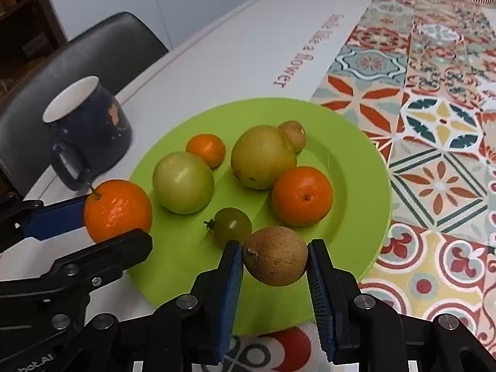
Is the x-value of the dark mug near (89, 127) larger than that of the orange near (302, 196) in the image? no
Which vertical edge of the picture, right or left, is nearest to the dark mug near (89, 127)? left
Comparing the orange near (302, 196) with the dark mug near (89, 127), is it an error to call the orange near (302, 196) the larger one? yes
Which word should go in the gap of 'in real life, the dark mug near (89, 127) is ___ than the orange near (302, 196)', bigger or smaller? bigger
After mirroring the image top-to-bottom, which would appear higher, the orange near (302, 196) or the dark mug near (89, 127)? the orange
